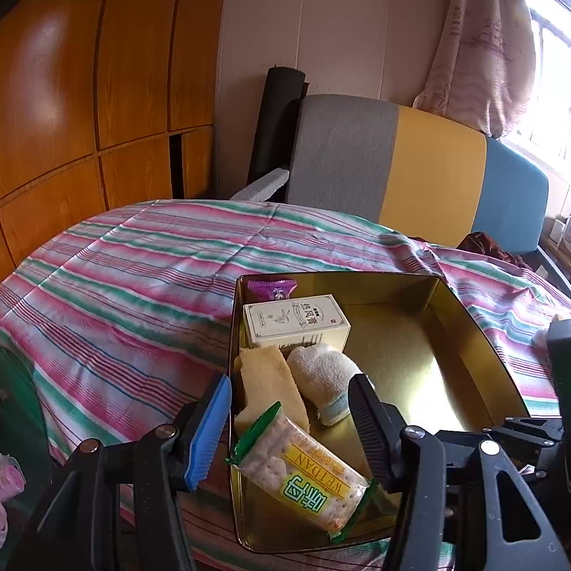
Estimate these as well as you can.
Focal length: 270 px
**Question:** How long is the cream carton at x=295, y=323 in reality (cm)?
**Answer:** about 10.7 cm

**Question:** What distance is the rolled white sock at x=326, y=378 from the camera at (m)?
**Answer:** about 0.226 m

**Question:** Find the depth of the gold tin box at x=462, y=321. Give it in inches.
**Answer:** about 11.8 in

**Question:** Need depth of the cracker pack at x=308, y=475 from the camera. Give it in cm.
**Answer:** about 15.9 cm

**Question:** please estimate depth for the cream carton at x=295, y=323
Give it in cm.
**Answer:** about 26.6 cm

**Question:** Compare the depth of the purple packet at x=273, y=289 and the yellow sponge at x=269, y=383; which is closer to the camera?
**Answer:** the yellow sponge

